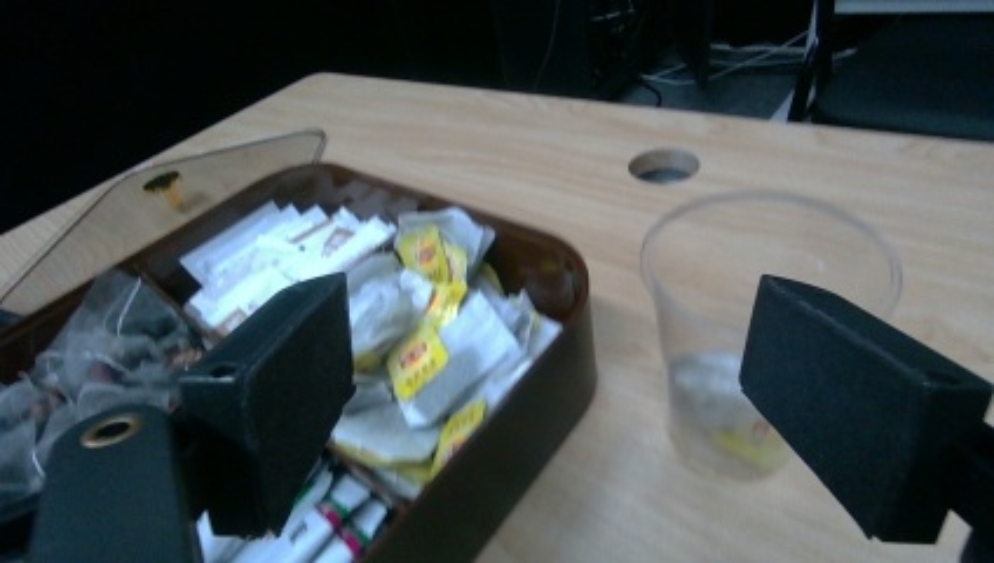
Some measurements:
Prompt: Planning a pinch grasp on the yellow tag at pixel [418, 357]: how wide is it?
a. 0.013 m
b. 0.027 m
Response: b. 0.027 m

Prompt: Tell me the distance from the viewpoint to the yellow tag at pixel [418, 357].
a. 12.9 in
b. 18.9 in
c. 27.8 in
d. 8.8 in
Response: d. 8.8 in

